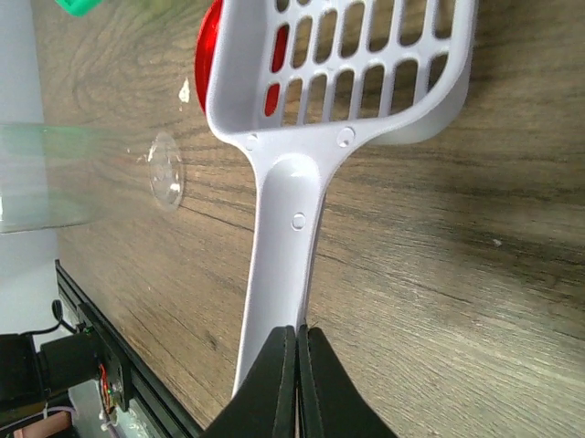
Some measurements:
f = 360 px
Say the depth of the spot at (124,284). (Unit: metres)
It's 0.384m away.

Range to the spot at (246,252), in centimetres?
Looks like 20.6cm.

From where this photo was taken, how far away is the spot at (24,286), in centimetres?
Around 66.3cm.

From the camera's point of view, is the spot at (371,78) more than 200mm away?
No.

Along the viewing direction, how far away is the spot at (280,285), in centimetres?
I'd estimate 10.0cm.

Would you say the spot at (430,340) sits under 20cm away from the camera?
Yes.

